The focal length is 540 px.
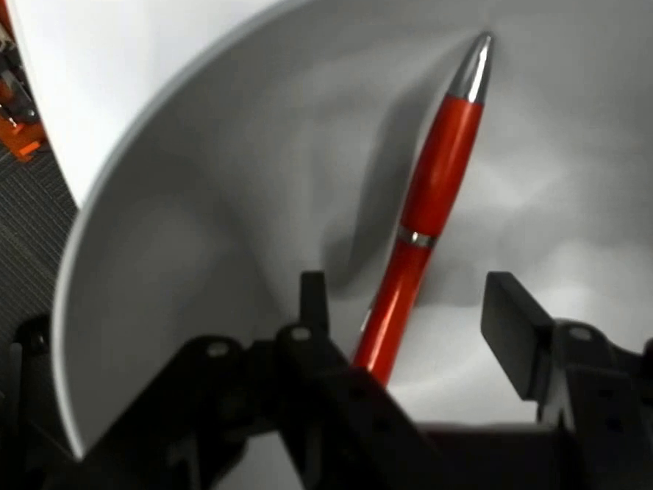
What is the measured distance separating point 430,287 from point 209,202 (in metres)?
0.084

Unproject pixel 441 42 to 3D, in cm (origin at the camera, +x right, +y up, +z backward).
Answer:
(2.7, 4.8, -13.0)

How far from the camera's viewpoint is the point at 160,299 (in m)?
0.134

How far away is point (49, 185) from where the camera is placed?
90.0 centimetres

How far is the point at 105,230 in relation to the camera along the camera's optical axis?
0.102 m

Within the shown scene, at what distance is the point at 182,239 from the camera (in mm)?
134

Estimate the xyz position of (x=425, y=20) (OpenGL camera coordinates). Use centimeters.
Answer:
(2.1, 4.9, -11.8)

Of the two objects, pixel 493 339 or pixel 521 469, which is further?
pixel 493 339

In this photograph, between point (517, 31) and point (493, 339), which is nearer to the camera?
point (517, 31)

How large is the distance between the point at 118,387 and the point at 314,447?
0.049 m

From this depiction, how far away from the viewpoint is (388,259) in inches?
6.43

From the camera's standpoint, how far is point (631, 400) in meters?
0.096

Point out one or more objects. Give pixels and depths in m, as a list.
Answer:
- red pen (437, 169): 0.145 m
- grey bowl (176, 221): 0.127 m

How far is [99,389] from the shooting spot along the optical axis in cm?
11.6

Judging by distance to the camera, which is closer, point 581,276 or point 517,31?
point 517,31

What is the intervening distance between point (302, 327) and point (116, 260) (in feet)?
0.145

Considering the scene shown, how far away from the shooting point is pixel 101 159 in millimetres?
156

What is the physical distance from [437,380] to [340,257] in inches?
2.41
